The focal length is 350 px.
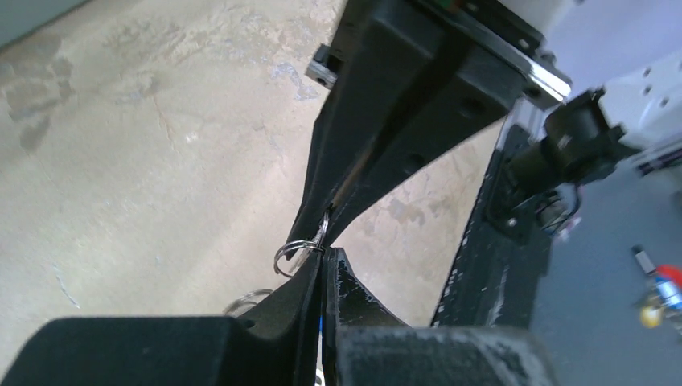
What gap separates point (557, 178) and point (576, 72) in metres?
0.338

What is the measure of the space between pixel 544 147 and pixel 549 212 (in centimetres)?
9.8

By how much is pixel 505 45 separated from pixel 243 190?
26.3cm

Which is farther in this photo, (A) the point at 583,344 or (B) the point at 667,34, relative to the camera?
(B) the point at 667,34

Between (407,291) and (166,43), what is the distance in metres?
0.349

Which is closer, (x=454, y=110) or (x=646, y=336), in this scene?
(x=454, y=110)

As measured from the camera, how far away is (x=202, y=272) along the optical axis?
0.911 ft

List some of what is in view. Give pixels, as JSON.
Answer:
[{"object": "thin grey wire ring", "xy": [293, 252]}]

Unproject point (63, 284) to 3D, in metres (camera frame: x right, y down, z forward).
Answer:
(-0.197, 0.061, 0.237)

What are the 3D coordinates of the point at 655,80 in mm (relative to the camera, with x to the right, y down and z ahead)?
(289, -109, 320)

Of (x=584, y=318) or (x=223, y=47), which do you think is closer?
(x=223, y=47)

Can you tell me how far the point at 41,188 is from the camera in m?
0.253

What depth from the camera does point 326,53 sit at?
0.172m

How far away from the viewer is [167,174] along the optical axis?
0.296m

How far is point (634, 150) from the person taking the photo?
0.350 metres

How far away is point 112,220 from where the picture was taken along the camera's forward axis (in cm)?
26.5

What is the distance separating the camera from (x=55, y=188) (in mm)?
257

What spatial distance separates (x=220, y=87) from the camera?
13.79 inches
